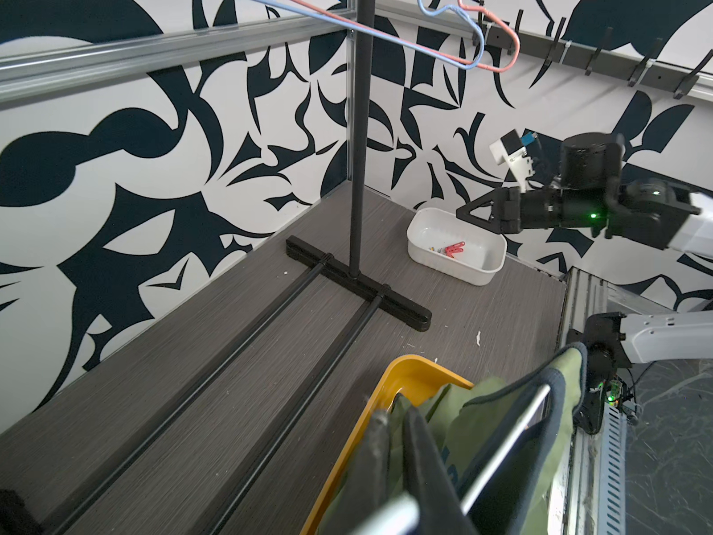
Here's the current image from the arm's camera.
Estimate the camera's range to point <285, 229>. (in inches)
32.7 inches.

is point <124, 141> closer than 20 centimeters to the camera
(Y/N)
N.

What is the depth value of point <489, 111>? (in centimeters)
67.0 centimeters.

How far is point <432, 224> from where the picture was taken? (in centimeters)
82.2 centimeters.

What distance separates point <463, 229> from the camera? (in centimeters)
79.8 centimeters.

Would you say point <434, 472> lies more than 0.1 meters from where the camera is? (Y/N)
N.

